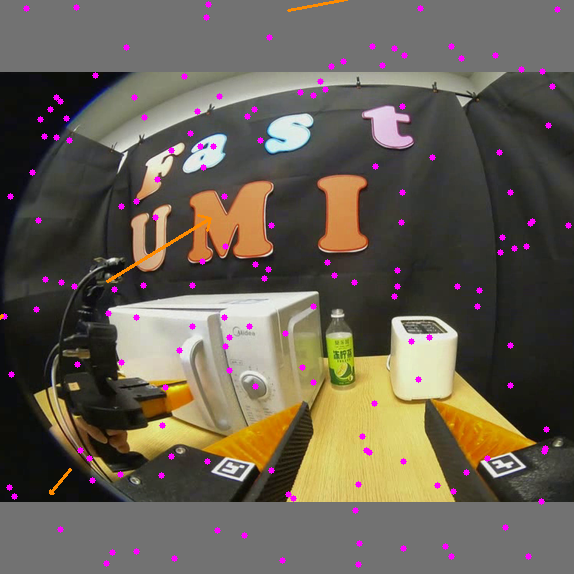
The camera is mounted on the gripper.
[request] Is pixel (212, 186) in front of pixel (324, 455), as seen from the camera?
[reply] no
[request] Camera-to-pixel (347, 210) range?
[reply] about 0.747 metres
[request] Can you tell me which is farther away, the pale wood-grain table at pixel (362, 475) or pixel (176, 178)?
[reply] pixel (176, 178)
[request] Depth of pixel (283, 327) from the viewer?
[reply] about 0.350 metres
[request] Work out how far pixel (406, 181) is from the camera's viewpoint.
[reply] about 0.686 metres
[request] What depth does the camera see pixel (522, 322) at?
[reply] about 0.480 metres
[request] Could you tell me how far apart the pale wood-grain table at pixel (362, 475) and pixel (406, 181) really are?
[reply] about 0.894 metres
